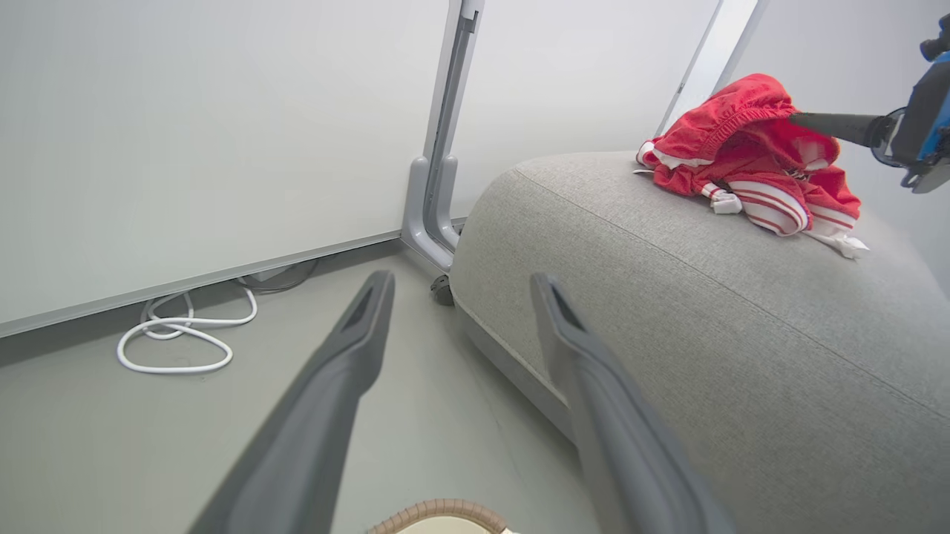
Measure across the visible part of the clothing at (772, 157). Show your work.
Actual span ≈ 11.6 cm
Edge pixels: (746, 215), (795, 108)
Span in the image = √((795 − 746)² + (215 − 108)²) = 118 px
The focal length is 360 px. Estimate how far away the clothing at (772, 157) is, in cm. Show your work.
Distance = focal length × actual span / span in the image = 360 × 11.6 / 118 = 35.4 cm
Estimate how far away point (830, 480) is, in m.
0.260
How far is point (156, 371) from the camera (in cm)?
47.2
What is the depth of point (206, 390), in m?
0.474
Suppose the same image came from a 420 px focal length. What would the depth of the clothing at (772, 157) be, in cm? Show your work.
Distance = focal length × actual span / span in the image = 420 × 11.6 / 118 = 41.3 cm
